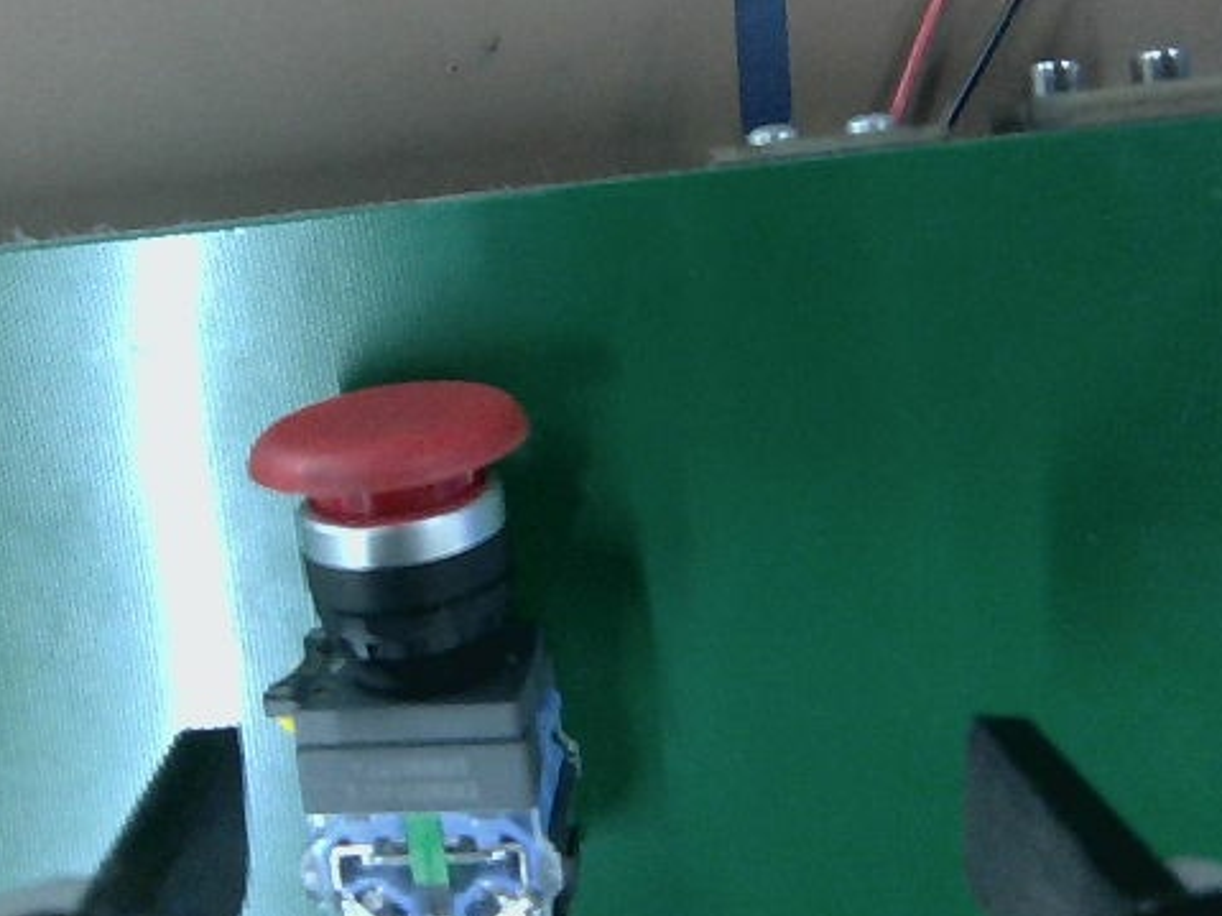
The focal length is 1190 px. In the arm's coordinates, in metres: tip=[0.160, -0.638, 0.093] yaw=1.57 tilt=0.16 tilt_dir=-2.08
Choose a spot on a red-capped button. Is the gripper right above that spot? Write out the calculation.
Red-capped button: at (378, 455)
Spot straight below the gripper: (609, 680)
Error right in the image: about -0.028 m
Error up in the image: about 0.040 m
Image right, in the arm's axes = (cos(yaw), sin(yaw)) = (cos(1.57), sin(1.57)) = (0.001, 1.000)
Image up, in the arm's axes = (-sin(yaw), cos(yaw)) = (-1.000, 0.001)
Move = error right * image right + error up * image up = -0.028 * (0.001, 1.000) + 0.040 * (-1.000, 0.001) = (-0.040, -0.028) m
New position = tip + move = (0.160, -0.638) + (-0.040, -0.028) = (0.120, -0.666) m
Distance to move = sqrt((-0.040)^2 + (-0.028)^2) = 0.049 m
Lined up (within 0.02 m)? 0.049 >= 0.02, so no
